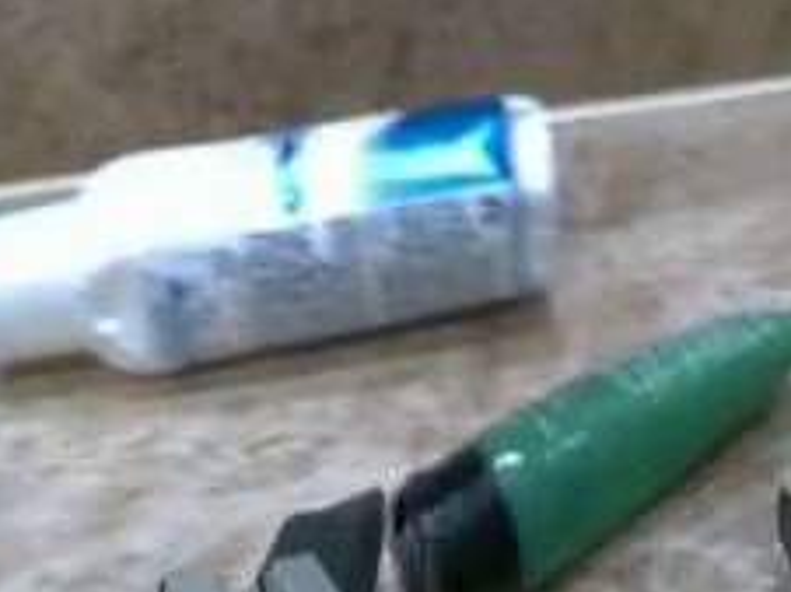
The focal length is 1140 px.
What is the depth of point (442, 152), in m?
0.27
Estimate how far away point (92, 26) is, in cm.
31.5
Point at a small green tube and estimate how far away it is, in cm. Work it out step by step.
Location: (561, 474)
Edge pixels: (408, 584), (769, 313)
Apparent span = √((769 - 408)² + (584 - 313)²) = 451 px
Physical span ≈ 9.5 cm
Depth = focal length × physical span / apparent span = 1140 × 9.5 / 451 = 24.0 cm
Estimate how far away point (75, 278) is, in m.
0.26
